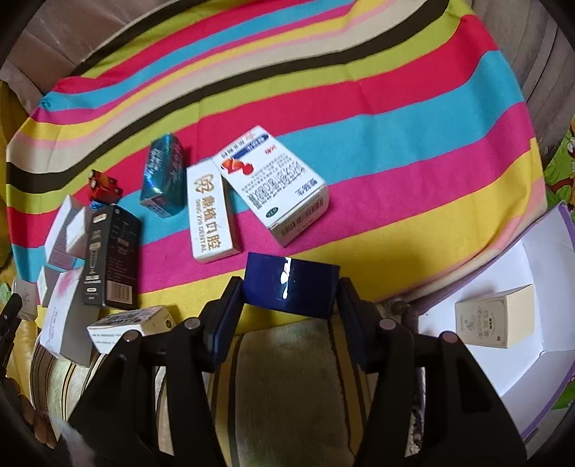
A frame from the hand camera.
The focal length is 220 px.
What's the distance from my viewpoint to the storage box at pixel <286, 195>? ~11.7 cm
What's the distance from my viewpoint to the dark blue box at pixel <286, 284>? ~10.6 cm
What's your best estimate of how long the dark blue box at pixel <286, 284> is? ~4.6 cm
